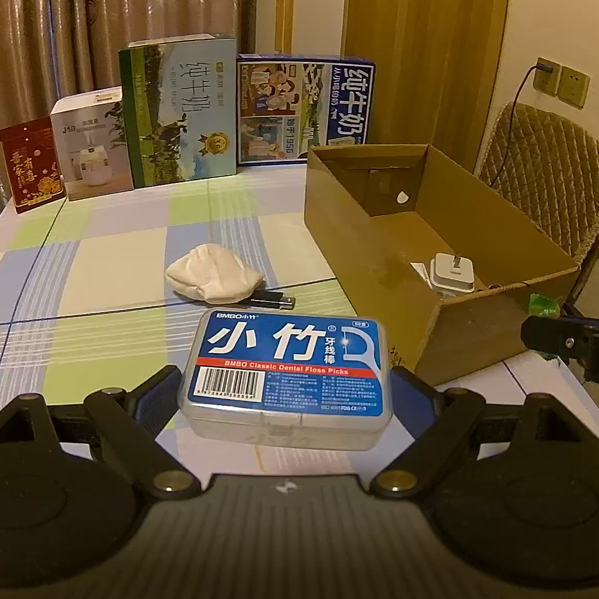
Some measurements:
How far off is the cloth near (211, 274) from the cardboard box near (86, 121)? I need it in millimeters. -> They're about 393 mm apart.
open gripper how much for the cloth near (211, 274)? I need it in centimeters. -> About 8.9 cm, judging by the image.
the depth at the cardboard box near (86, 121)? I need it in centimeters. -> Its depth is about 56.1 cm.
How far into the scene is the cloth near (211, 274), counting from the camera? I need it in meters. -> 0.443 m.
